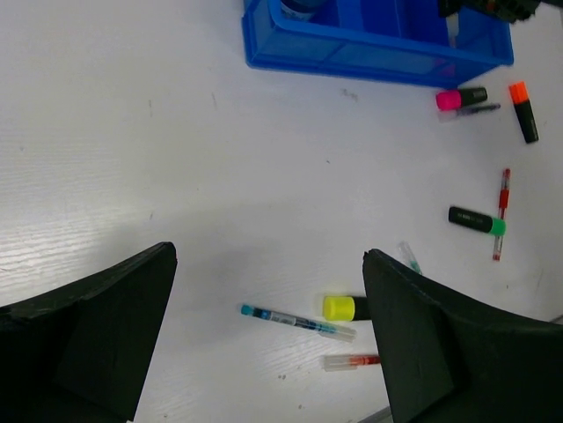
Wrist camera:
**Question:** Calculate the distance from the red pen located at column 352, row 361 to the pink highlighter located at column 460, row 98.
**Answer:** 39.4 centimeters

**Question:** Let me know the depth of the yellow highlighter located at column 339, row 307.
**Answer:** 38.1 centimeters

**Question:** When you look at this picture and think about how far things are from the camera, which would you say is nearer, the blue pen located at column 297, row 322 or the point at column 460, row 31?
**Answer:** the blue pen located at column 297, row 322

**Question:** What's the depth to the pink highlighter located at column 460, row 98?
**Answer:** 49.6 centimeters

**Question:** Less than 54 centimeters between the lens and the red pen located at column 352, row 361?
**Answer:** yep

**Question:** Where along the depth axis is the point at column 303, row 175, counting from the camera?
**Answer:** 39.3 centimeters

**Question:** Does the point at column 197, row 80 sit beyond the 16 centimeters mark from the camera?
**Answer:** yep

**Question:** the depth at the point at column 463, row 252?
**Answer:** 49.4 centimeters

